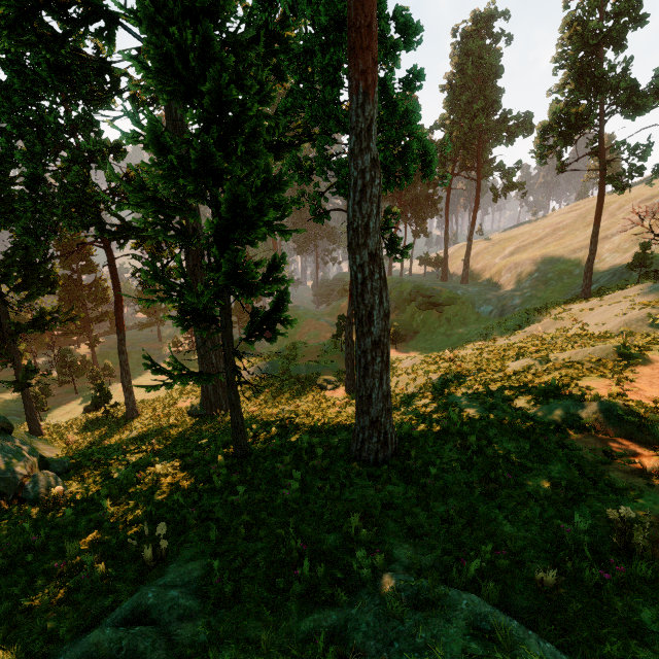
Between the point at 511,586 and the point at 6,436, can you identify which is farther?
the point at 6,436

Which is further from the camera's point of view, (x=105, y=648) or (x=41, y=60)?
(x=41, y=60)

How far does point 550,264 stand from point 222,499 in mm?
48993

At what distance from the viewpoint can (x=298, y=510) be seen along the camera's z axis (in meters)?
7.26

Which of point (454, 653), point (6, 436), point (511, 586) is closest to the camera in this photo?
point (454, 653)

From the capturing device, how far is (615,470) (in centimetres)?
724

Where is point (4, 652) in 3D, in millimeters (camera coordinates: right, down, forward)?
(-4267, 4240, 4328)

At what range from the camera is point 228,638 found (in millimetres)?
4180

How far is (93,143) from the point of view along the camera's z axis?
19.8 m

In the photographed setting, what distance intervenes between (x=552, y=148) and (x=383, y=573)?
3357cm

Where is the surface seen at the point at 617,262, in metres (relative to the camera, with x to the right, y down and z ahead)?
(31.47, -7.38, 36.03)

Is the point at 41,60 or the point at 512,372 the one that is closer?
the point at 512,372

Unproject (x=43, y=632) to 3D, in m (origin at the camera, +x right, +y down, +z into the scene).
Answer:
(-4.08, 4.33, 4.71)

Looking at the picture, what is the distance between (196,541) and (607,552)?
7.17 metres

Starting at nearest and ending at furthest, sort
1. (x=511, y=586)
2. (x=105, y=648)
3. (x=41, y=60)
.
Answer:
(x=105, y=648) → (x=511, y=586) → (x=41, y=60)

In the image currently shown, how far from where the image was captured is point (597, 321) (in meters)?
19.5

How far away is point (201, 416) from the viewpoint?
77.0ft

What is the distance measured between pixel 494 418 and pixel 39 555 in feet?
38.4

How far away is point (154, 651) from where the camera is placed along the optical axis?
151 inches

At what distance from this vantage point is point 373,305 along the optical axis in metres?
8.03

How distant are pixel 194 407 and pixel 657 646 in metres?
23.9

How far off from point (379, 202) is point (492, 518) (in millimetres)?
6996

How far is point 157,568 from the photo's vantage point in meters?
5.95
